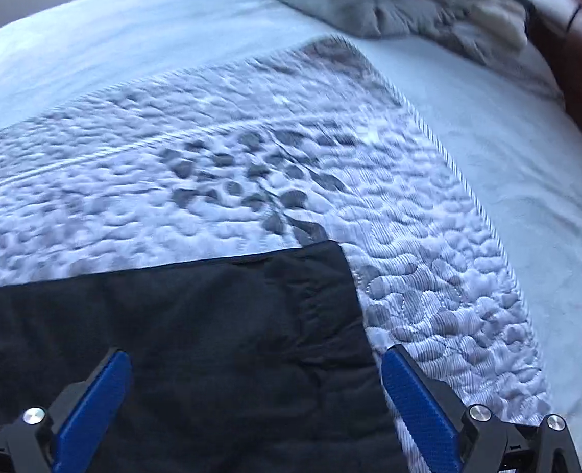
Question: So how far is the spot at pixel column 129, row 332 from the spot at pixel column 88, row 180? Give it in centimetres. No need to be exact.
Answer: 17 centimeters

Question: hey which is further back, the spot at pixel column 88, row 180 or the spot at pixel column 304, row 431
Answer: The spot at pixel column 88, row 180

Question: What distance is the spot at pixel column 72, row 240 from the camera at? Give it in centimetres. No need to be exact.
Answer: 21 centimeters

Question: How much distance separates the camera from the spot at pixel column 342, row 92? Give it in centimetres. No need to be exact.
Answer: 35 centimeters

Question: In this image, which is closer: the spot at pixel column 261, row 403 or the spot at pixel column 110, row 63?
Answer: The spot at pixel column 261, row 403

Question: Please tell me the depth of the spot at pixel column 129, row 332 as seen from the camera. Give it in centimetres. No need to be exact.
Answer: 17 centimeters

